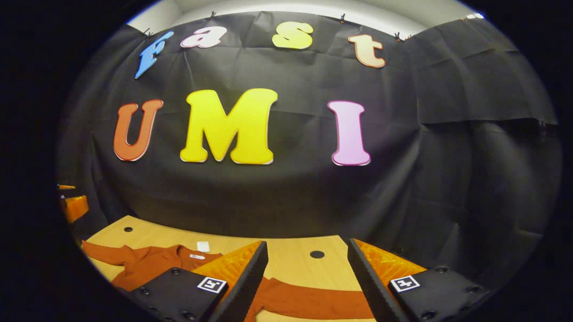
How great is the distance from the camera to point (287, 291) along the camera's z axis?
0.32 metres

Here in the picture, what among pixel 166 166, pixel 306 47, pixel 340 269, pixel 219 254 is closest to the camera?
pixel 340 269

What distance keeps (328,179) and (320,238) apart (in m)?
0.28

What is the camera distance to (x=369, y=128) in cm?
66.2

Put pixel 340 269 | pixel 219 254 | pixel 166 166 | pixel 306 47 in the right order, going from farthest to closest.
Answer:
pixel 306 47 > pixel 166 166 > pixel 219 254 > pixel 340 269

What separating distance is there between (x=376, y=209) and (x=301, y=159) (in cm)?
44.6

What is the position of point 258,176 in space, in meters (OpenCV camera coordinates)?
(-0.100, 0.061, 0.603)

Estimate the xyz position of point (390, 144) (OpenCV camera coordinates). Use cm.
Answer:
(47.3, -8.9, 67.3)

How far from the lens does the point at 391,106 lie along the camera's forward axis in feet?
2.24

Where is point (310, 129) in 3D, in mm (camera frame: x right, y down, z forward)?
(89, -135, 627)

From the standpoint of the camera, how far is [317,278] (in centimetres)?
37.6

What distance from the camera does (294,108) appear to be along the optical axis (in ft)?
2.04

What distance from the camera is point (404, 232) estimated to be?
66.0cm

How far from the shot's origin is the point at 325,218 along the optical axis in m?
0.66

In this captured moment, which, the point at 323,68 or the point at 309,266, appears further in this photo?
the point at 323,68

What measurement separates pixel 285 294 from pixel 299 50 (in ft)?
3.34

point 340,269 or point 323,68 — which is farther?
point 323,68

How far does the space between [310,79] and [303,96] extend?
4.14 inches

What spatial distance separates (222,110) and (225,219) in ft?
1.54

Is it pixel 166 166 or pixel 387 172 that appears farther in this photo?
pixel 387 172

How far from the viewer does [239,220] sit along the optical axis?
61.6cm

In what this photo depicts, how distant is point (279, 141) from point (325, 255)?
491 millimetres

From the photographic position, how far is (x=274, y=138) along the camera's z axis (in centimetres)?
60.8
